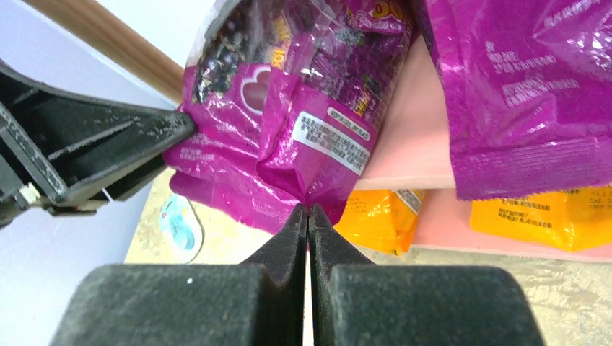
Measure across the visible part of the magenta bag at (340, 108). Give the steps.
Actual size ≈ 6.2 cm
Opposite edges: (267, 98), (384, 114)
Apparent size = √((384 - 267)² + (114 - 98)²) = 118 px
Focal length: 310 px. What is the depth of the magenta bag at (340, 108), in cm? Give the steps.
Depth = focal length × actual size / apparent size = 310 × 6.2 / 118 = 16.3 cm
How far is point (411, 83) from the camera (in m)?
0.173
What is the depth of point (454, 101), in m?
0.106
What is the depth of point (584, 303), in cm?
24.1
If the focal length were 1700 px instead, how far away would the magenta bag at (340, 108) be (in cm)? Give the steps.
Depth = focal length × actual size / apparent size = 1700 × 6.2 / 118 = 89.3 cm
